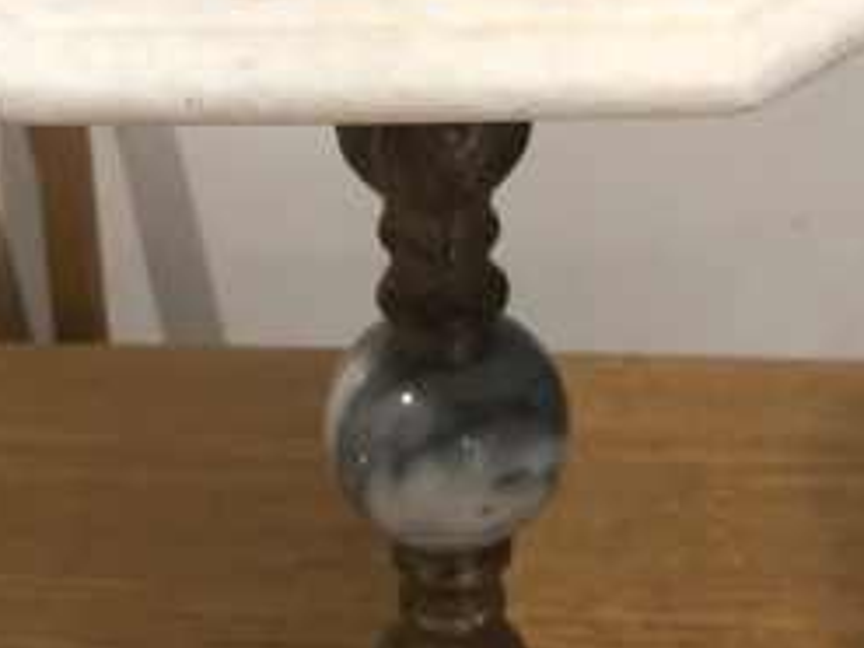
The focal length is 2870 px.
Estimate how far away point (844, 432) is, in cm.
136.6
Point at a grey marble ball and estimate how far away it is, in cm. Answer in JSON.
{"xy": [449, 439], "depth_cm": 94.7}
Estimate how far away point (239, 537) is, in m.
1.31
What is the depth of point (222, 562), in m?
1.29
